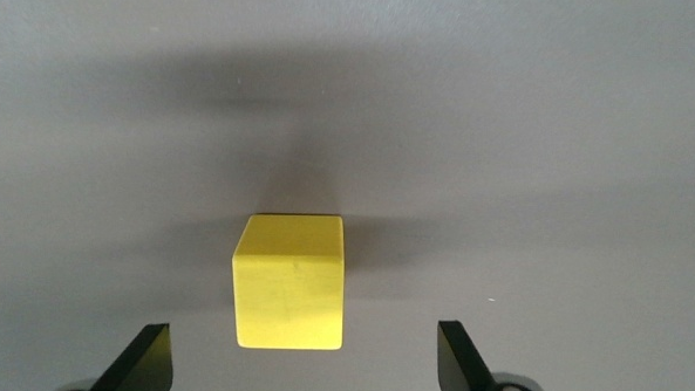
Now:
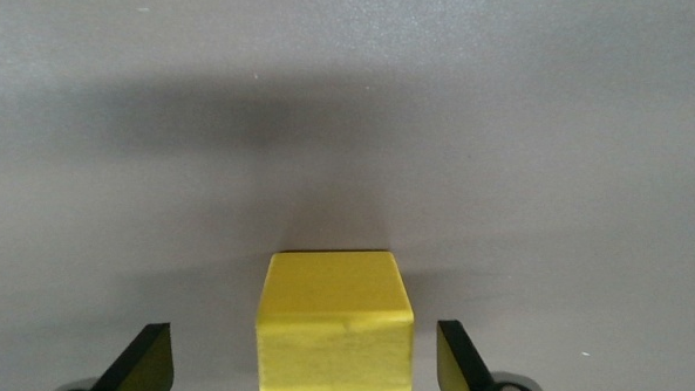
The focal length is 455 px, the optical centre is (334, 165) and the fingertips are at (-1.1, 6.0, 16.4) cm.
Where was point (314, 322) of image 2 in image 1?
[273, 262]
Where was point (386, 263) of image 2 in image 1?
[334, 223]
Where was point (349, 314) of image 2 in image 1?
[299, 257]
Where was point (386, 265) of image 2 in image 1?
[334, 224]
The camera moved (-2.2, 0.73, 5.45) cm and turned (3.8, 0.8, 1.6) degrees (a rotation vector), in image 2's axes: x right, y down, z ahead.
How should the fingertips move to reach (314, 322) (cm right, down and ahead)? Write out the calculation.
Match in image 1: (273, 262)
Lens distortion: small
With the camera's turn undone = (273, 262) rotated by (-3.8, -0.8, -1.6) degrees = (269, 296)
Shift in x = 269 − 314 = -45 px
Pixels from centre = 269 − 334 = -65 px
Depth = (focal length × move right − pixels from centre × move ahead) ÷ shift = (455 × (-2.2) − (-65) × 5.45) ÷ (-45) = (-1001 − (-354.25)) ÷ (-45) = -646.75 ÷ (-45) = 14.4 cm
Right of the camera = (x − centre x) × depth ÷ focal length = (314 − 334) × 14.4 ÷ 455 = -0.6 cm
Down from the camera = (y − centre y) × depth ÷ focal length = (322 − 165) × 14.4 ÷ 455 = 5.0 cm
From the fingertips = (right, down, depth) − fingertips = (-0.6, 5.0, 14.4) − (-1.1, 6.0, 16.4) = (0.5, -1.0, -2.0) cm
Would the fingertips close on that exact spot? maybe
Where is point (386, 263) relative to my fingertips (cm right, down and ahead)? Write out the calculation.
Match in image 1: (334, 223)
Lens distortion: small
With the camera's turn undone = (334, 223) rotated by (-3.8, -0.8, -1.6) degrees = (330, 254)
Shift in x = 330 − 386 = -56 px
Pixels from centre = 330 − 334 = -4 px
Depth = (focal length × move right − pixels from centre × move ahead) ÷ shift = (455 × (-2.2) − (-4) × 5.45) ÷ (-56) = (-1001 − (-21.8)) ÷ (-56) = -979.2 ÷ (-56) = 17.5 cm
Right of the camera = (x − centre x) × depth ÷ focal length = (386 − 334) × 17.5 ÷ 455 = 2.0 cm
Down from the camera = (y − centre y) × depth ÷ focal length = (263 − 165) × 17.5 ÷ 455 = 3.8 cm
From the fingertips = (right, down, depth) − fingertips = (2.0, 3.8, 17.5) − (-1.1, 6.0, 16.4) = (3.1, -2.2, 1.1) cm
Would the fingertips close on that exact spot? no
